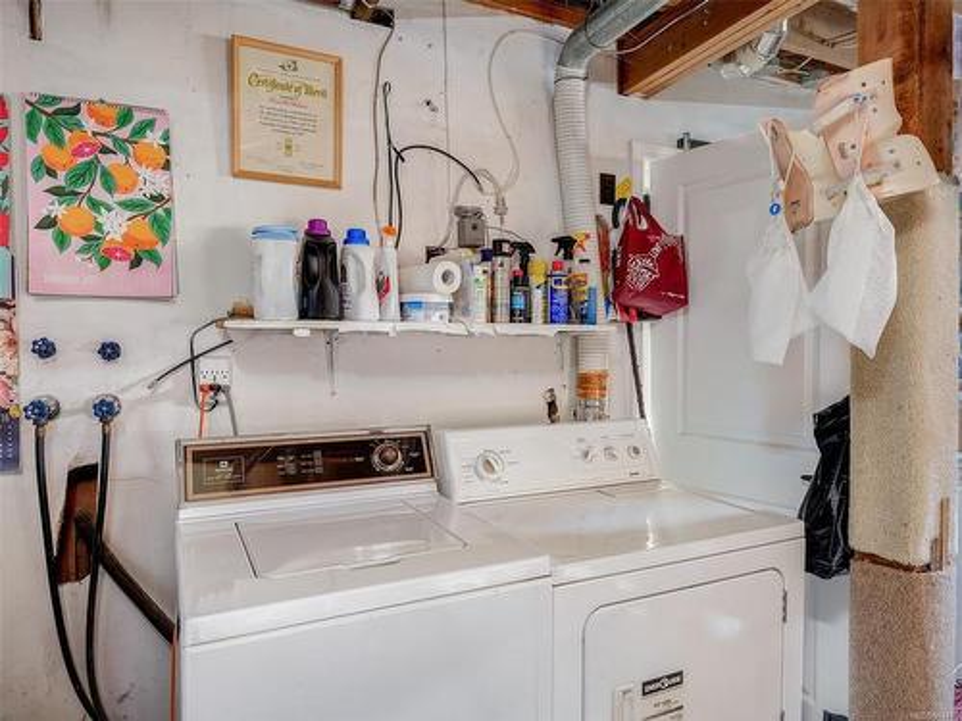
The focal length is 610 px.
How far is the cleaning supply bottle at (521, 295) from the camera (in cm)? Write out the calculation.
Opposite edges: (520, 267), (520, 323)
Real span ≈ 19.1 cm
Span in the image = 323 - 267 = 56 px
Distance from the camera = focal length * real span / span in the image = 610 * 19.1 / 56 = 208.1 cm
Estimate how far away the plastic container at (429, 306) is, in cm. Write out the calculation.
Opposite edges: (400, 307), (451, 308)
Real span ≈ 15.7 cm
Span in the image = sqrt((451 - 400)^2 + (308 - 307)^2) = 51 px
Distance from the camera = focal length * real span / span in the image = 610 * 15.7 / 51 = 187.8 cm
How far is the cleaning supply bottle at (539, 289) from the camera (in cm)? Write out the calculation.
Opposite edges: (537, 255), (537, 324)
Real span ≈ 23.8 cm
Span in the image = 324 - 255 = 69 px
Distance from the camera = focal length * real span / span in the image = 610 * 23.8 / 69 = 210.4 cm
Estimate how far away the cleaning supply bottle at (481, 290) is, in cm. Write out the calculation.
Opposite edges: (483, 248), (482, 322)
Real span ≈ 24.0 cm
Span in the image = sqrt((483 - 482)^2 + (322 - 248)^2) = 74 px
Distance from the camera = focal length * real span / span in the image = 610 * 24.0 / 74 = 197.8 cm
